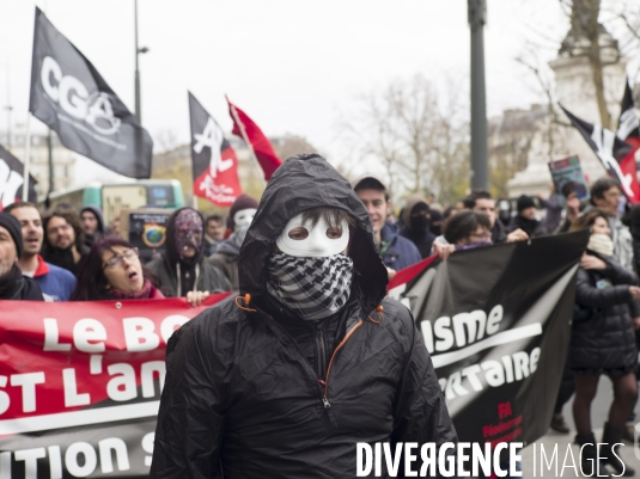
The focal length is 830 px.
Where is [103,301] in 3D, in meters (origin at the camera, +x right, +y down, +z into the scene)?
(-1.11, 0.32, 4.25)

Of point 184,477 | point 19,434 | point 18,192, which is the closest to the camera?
point 184,477

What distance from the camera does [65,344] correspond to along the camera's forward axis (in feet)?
13.3

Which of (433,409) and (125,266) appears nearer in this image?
(433,409)

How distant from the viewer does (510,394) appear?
16.2 ft

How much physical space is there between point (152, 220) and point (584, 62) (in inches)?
735

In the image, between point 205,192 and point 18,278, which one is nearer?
point 18,278

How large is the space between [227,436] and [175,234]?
3.48 metres

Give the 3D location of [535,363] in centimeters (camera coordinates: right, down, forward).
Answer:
(131, 76, 510)

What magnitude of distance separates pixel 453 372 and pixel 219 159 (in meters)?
6.29

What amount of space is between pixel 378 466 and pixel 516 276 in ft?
9.86

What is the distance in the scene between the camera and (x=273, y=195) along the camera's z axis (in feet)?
7.73

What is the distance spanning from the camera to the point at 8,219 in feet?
14.4

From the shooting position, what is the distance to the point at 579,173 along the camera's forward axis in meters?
9.78

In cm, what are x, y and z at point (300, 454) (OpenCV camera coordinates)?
(-5, 58, 225)

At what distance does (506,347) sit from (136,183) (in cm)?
1982

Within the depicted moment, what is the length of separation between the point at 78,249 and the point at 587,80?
2059cm

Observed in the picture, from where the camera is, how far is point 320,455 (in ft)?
7.41

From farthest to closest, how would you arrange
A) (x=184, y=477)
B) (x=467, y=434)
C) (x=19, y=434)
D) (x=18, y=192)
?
(x=18, y=192) > (x=467, y=434) > (x=19, y=434) > (x=184, y=477)

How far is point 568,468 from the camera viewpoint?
19.0 feet

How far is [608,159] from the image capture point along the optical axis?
314 inches

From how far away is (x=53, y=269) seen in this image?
17.5ft

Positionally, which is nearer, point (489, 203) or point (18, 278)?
point (18, 278)
